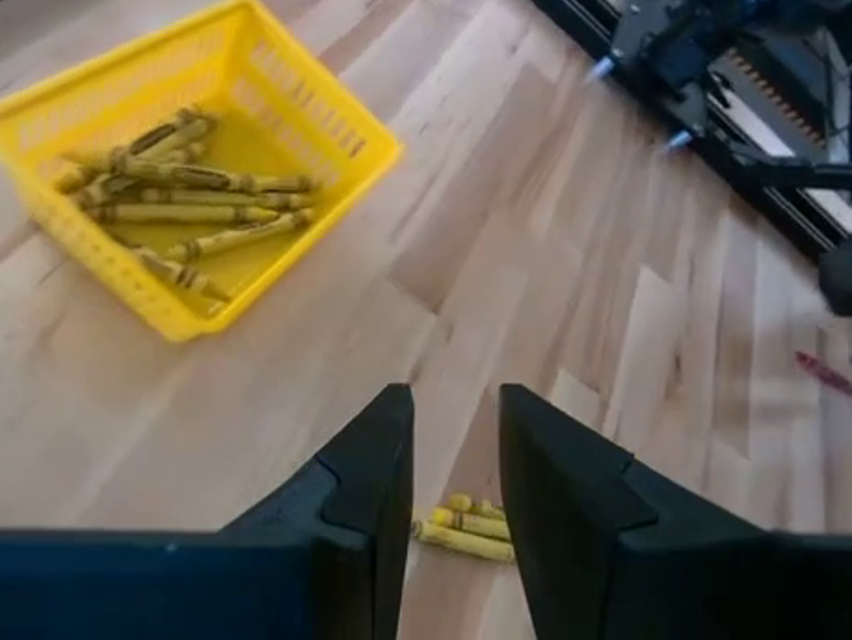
In the gripper frame, what is the left/right and up/down move toward the yellow crayon @ (465, 544)?
[A] right 1.9 centimetres, then down 15.3 centimetres
[B] right 1.9 centimetres, then up 15.3 centimetres
[A] right 1.9 centimetres, then down 15.3 centimetres
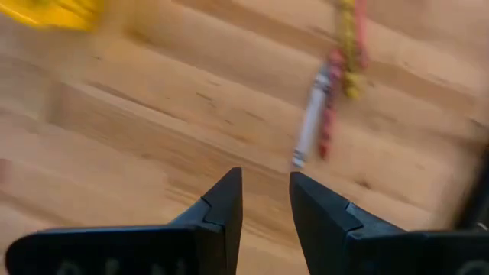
In the gripper frame, what is the left/right and up/down move toward the yellow bin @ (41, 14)?
[A] right 14.1 centimetres, then down 7.4 centimetres
[B] right 14.1 centimetres, then up 7.4 centimetres
[C] left 14.1 centimetres, then up 7.4 centimetres
[D] left 14.1 centimetres, then down 7.4 centimetres
[C] left 14.1 centimetres, then up 7.4 centimetres
